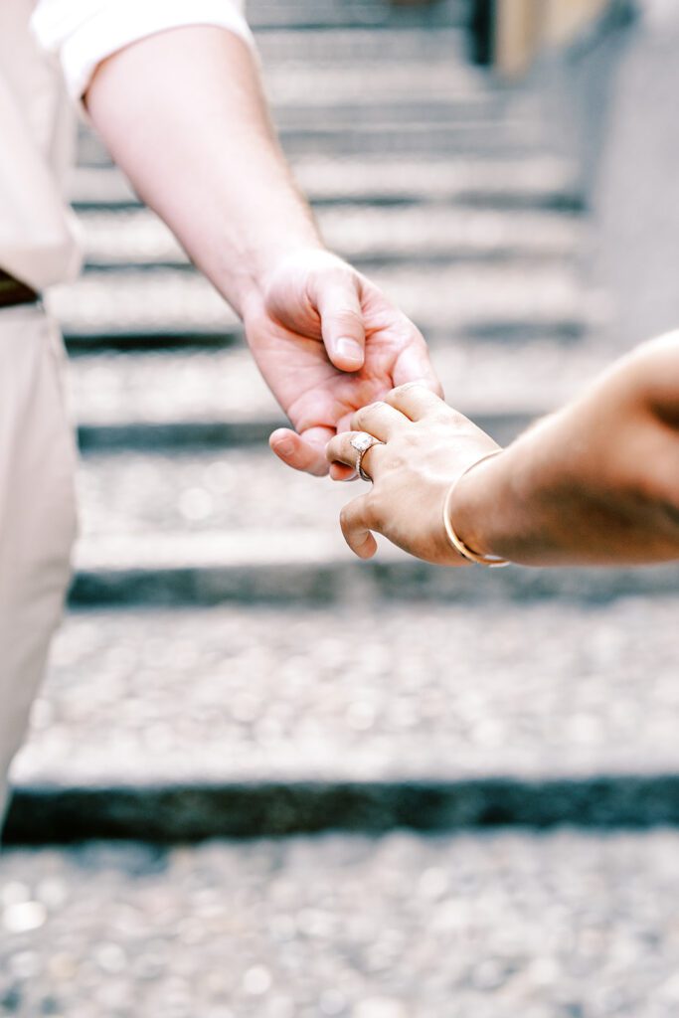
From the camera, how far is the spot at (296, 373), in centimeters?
102.4 cm.
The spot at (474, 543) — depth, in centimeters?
81.8 cm.
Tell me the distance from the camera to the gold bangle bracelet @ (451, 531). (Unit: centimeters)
82.6 cm.
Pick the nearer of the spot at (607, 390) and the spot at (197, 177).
The spot at (607, 390).
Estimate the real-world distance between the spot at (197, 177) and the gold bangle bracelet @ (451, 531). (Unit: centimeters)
32.8 cm.
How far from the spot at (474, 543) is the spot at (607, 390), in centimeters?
13.8 cm.
